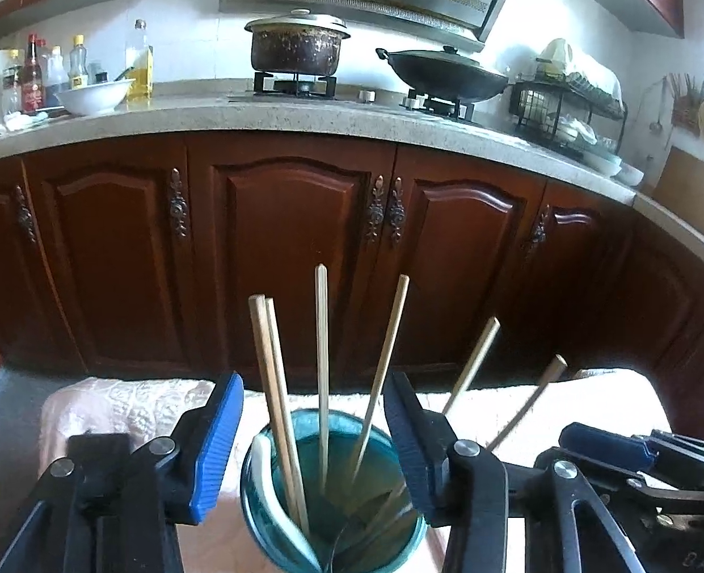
Taking depth into account, the spot at (344, 238) and the spot at (195, 384) are 18.8 inches apart.
From the viewpoint of this photo, the spot at (160, 481) is 2.4 inches away.
The camera sees the spot at (344, 238) at a depth of 28.8 inches.
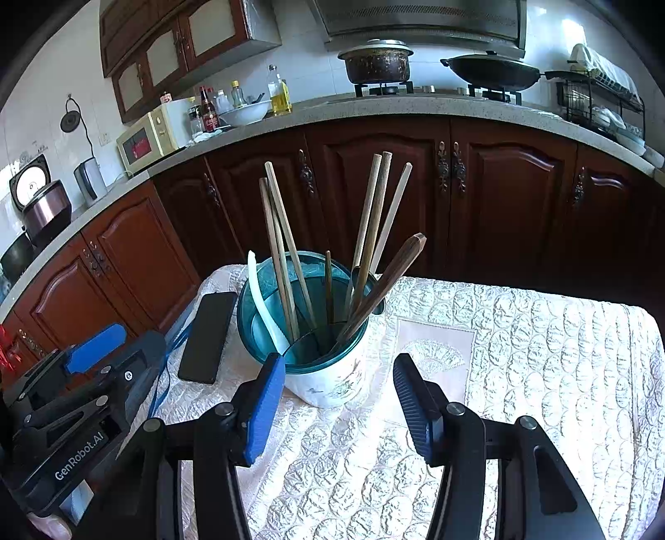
Taking depth into account, the spot at (159, 183) and the spot at (344, 205) are 33.3 inches apart.
From the viewpoint of this photo, the spot at (536, 231) is 23.2 inches away.
The camera sees the spot at (355, 315) at a depth of 7.5 inches.
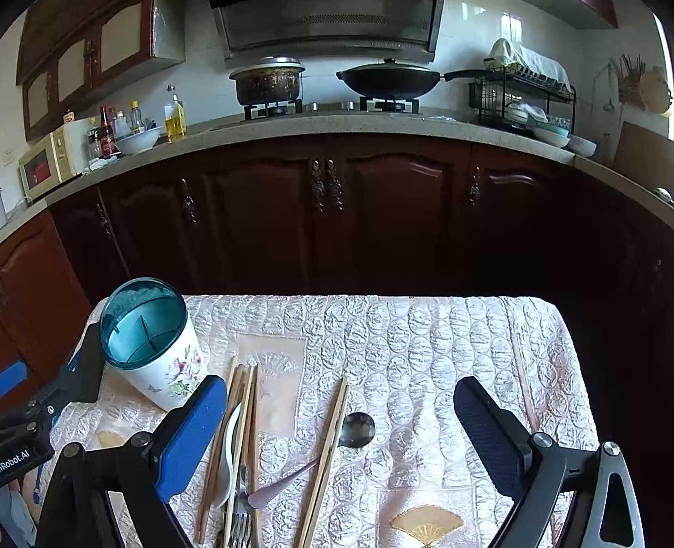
Taking depth into account, the spot at (213, 443) and the spot at (334, 200) are 26.2 inches apart.
From the viewpoint of this photo, the spot at (508, 91) is 33.3 inches away.
The camera sees the spot at (411, 149) at a depth of 27.1 inches.
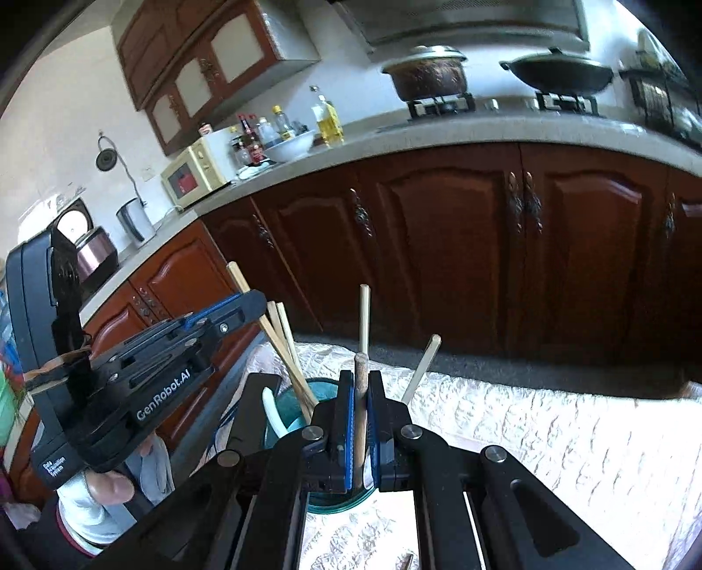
Taking depth into account, the spot at (295, 180) and the spot at (160, 210) are 44.9 inches apart.
From the viewpoint of this photo, the spot at (324, 346) is 16.5 inches away.
The camera sees the spot at (295, 180) at a depth of 27.3 inches.
